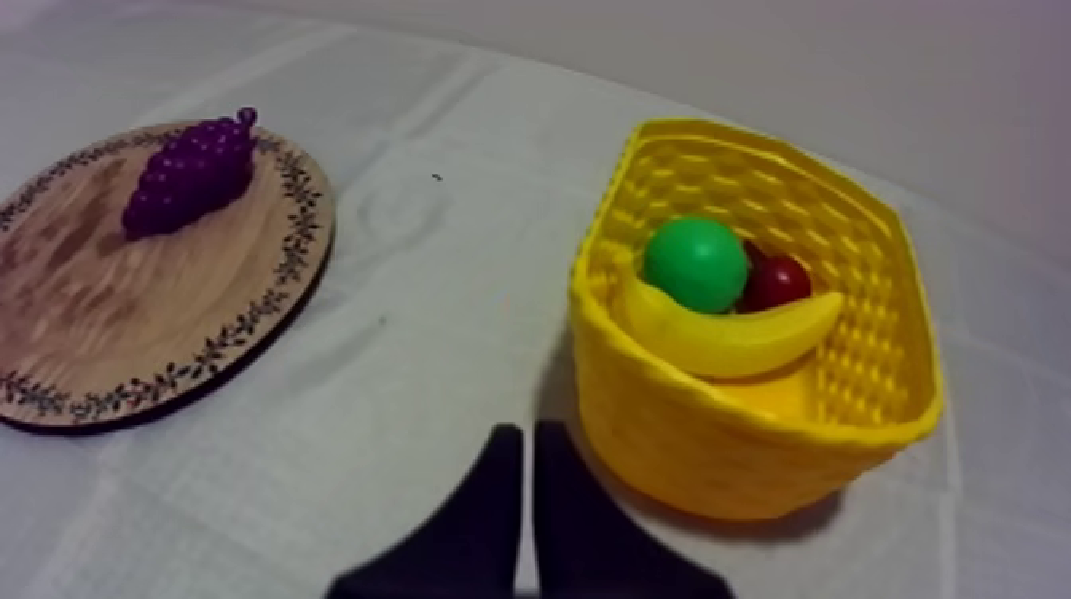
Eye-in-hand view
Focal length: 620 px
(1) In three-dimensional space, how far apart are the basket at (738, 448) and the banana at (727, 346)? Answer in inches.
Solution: 4.8 in
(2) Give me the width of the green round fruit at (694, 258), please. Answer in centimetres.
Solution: 6.3 cm
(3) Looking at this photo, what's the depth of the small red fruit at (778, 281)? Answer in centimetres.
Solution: 37.8 cm
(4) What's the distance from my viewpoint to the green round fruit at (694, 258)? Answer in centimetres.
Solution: 35.3 cm
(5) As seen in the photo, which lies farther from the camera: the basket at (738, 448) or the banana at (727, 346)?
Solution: The banana
